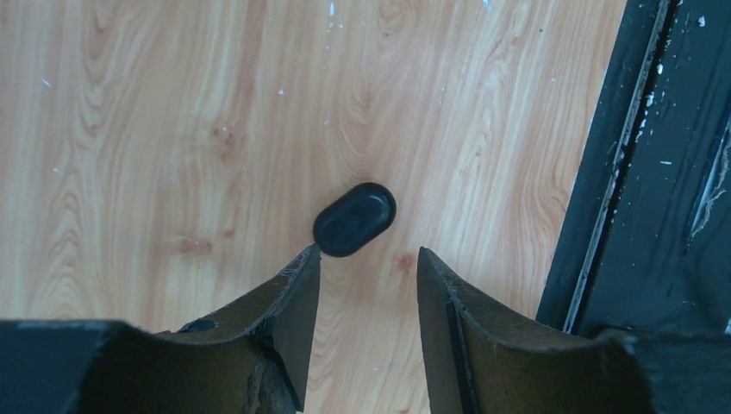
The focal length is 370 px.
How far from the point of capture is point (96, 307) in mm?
299

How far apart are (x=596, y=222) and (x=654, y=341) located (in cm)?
30.8

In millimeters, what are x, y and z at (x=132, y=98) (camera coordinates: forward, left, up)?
(277, 180, 84)

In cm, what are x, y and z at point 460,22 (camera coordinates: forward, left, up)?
(27.3, -6.5, 13.9)

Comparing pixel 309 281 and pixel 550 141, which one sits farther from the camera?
pixel 550 141

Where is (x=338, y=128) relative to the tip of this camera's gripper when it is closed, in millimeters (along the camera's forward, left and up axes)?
(133, 24, 80)

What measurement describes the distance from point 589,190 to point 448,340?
263 mm

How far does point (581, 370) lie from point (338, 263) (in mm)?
263

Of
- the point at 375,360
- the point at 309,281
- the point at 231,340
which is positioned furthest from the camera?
the point at 375,360

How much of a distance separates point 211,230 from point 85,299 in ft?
0.394

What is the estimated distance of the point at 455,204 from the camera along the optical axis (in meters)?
0.292

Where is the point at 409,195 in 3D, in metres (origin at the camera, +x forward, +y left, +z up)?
(0.291, -0.029, 0.012)

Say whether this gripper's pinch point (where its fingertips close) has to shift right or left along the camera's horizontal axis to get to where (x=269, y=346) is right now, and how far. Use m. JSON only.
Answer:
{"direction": "left", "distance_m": 0.018}

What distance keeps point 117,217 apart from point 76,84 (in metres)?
0.103

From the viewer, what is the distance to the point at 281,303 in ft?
0.292

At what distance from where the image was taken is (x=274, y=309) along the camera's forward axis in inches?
3.33

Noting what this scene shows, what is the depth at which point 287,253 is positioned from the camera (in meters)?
0.296

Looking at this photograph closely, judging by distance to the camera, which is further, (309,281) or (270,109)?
(270,109)

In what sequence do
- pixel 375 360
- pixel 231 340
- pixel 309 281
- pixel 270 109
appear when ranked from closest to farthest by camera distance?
pixel 231 340 < pixel 309 281 < pixel 270 109 < pixel 375 360

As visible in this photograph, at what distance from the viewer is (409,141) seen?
285 mm

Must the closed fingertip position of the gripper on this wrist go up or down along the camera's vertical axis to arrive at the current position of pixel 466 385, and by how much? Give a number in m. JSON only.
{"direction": "down", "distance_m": 0.017}

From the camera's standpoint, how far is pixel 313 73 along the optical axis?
27.7cm

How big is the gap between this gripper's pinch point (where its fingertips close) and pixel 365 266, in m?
0.151

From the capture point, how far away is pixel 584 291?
0.308 metres

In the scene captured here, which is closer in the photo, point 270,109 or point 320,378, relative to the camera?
point 270,109

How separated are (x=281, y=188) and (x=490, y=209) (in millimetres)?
164

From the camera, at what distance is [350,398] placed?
31.4 cm
